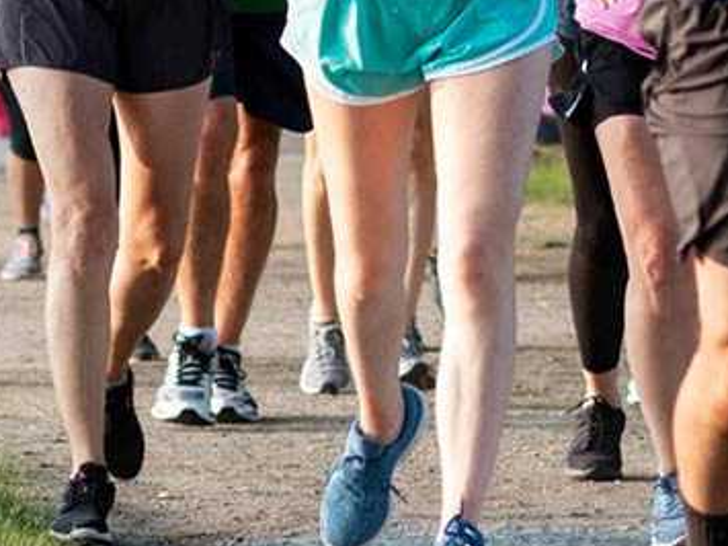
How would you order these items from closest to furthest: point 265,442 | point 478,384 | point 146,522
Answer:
point 478,384, point 146,522, point 265,442

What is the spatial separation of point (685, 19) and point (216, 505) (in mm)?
4741

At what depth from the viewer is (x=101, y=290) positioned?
13.0 meters

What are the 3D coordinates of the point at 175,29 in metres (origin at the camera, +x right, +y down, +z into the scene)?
(-0.39, -0.50, 13.00)

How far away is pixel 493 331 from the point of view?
11.1 metres

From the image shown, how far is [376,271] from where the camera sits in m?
11.6

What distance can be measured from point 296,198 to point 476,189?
21168 millimetres

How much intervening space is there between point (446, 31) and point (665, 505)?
1.62 m

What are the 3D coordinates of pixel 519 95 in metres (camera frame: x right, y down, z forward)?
(0.28, -0.32, 11.26)

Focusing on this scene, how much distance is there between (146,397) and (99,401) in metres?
4.66

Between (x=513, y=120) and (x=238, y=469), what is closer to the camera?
(x=513, y=120)

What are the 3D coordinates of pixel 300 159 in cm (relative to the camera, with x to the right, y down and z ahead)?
(-38, -69, 3791)

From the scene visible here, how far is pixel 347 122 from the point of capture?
11.4 meters

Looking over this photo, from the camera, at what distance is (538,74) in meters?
11.4

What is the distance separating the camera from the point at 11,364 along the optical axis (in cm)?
1905

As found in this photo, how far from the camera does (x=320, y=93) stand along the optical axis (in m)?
11.5

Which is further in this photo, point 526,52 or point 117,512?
point 117,512

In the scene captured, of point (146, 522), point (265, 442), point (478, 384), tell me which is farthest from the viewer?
point (265, 442)

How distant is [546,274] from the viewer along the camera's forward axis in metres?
24.8

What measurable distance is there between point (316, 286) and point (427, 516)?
401cm

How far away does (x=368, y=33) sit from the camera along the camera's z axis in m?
11.3

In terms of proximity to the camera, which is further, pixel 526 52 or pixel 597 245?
pixel 597 245

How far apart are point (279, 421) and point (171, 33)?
3.64 m
